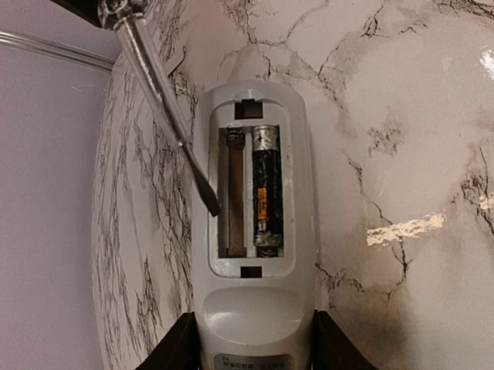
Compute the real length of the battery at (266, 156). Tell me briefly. Probably 5 centimeters.
